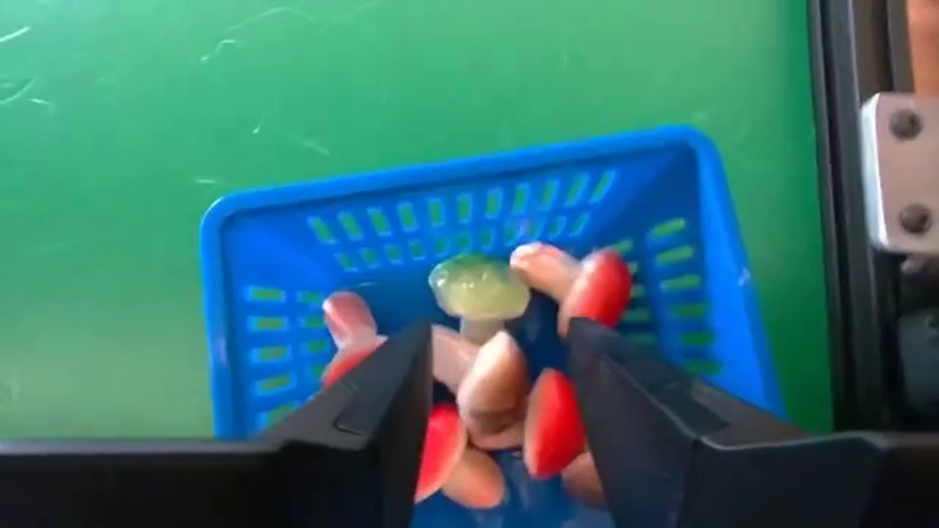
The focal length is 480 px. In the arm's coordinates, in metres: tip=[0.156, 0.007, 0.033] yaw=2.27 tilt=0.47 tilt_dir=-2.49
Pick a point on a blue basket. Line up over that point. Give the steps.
Blue basket: pixel (264, 241)
Spot straight below the gripper: (503, 341)
Gap right in the picture ~ -0.056 m
Gap up in the picture ~ 0.024 m
Picture right, in the arm's axes = (cos(yaw), sin(yaw)) = (cos(2.27), sin(2.27)) = (-0.644, 0.765)
Picture up, in the arm's axes = (-sin(yaw), cos(yaw)) = (-0.765, -0.644)
Move = gap right * picture right + gap up * picture up = -0.056 * (-0.644, 0.765) + 0.024 * (-0.765, -0.644) = (0.018, -0.058) m
Goal = tip + move = (0.156, 0.007) + (0.018, -0.058) = (0.174, -0.051) m
Distance to move = sqrt(0.018**2 + (-0.058)**2) = 0.061 m
Lined up before the move (within 0.02 m)? 0.061 >= 0.02, so no
